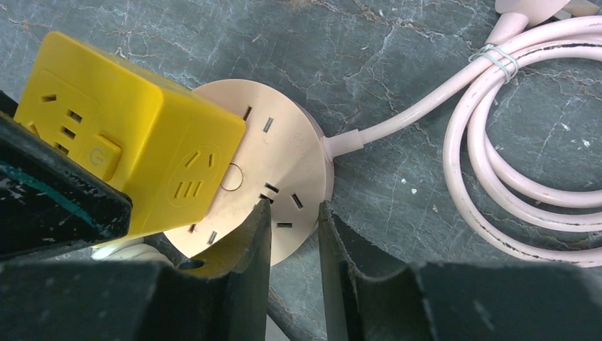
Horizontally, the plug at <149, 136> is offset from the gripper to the left.
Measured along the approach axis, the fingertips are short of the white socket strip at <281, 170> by 1.4 cm.
